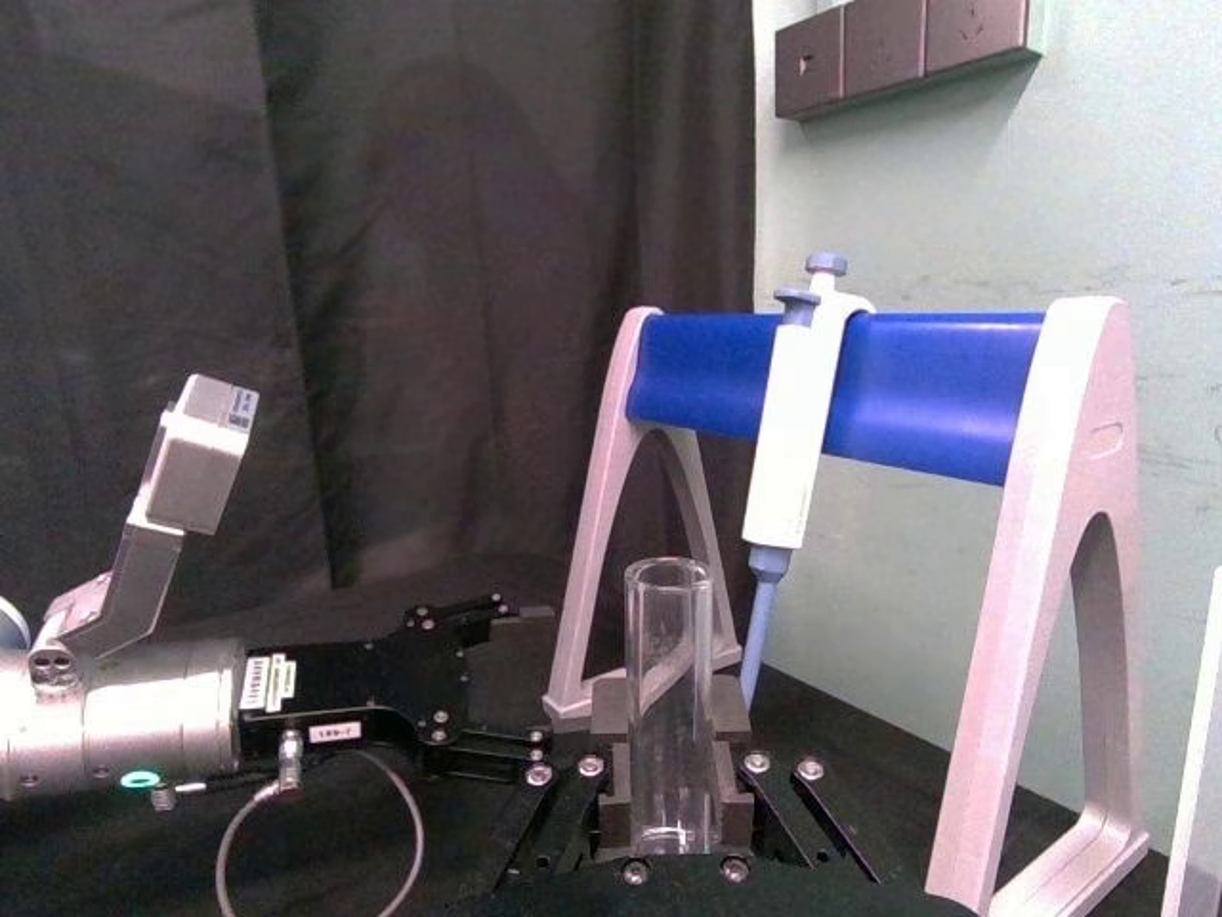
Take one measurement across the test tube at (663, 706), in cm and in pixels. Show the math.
Physical size ~ 1.5 cm
Edges: (629, 707), (709, 705)
Size in the image = sqrt((709 - 629)**2 + (707 - 705)**2) = 80 px
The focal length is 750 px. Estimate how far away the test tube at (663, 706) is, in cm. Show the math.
Depth = focal length * physical size / size in the image = 750 * 1.5 / 80 = 14.1 cm
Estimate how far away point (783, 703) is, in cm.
54.0
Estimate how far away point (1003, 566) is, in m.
0.280
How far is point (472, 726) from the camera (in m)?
0.337
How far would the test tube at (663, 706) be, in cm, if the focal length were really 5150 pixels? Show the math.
Depth = focal length * physical size / size in the image = 5150 * 1.5 / 80 = 96.6 cm
